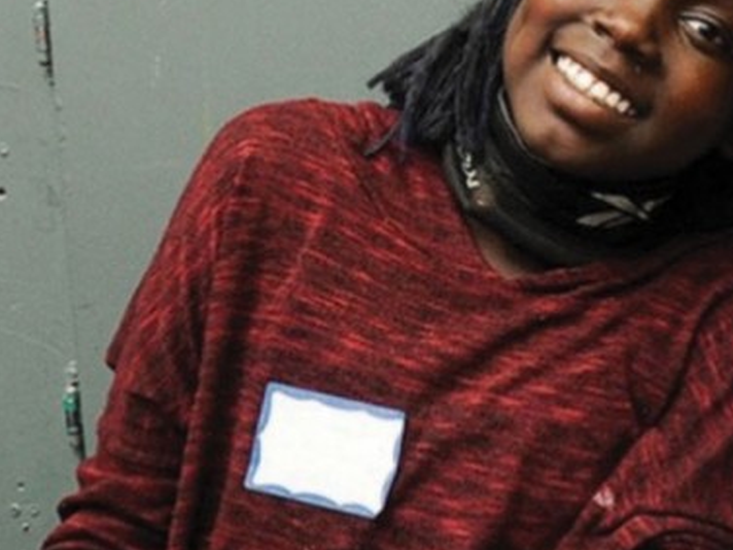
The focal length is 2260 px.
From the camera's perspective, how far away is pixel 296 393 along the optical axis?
1.82 m

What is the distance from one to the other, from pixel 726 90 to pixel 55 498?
968mm

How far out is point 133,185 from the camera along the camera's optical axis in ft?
7.51

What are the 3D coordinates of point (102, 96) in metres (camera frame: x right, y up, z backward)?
(-0.27, 0.18, -2.28)

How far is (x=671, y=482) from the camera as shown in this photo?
1.75 metres

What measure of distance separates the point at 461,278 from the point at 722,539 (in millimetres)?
292

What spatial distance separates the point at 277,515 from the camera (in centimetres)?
183

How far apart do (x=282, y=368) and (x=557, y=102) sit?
310mm

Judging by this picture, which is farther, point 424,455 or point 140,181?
point 140,181

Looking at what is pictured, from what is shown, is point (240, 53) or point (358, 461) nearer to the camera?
point (358, 461)

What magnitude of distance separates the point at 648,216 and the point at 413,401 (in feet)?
0.79

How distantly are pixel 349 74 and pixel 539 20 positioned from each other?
0.43m

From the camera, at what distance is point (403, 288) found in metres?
1.82

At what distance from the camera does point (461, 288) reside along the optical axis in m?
1.81

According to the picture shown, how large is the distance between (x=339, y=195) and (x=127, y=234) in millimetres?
497

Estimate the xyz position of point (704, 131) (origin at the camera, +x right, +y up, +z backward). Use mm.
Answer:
(264, 112, -1763)

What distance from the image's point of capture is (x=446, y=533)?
1782 mm

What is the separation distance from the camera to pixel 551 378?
5.85ft

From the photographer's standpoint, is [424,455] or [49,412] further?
[49,412]

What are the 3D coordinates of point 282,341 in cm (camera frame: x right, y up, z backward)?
(-7, -5, -183)

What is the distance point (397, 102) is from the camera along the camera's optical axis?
1.97 m
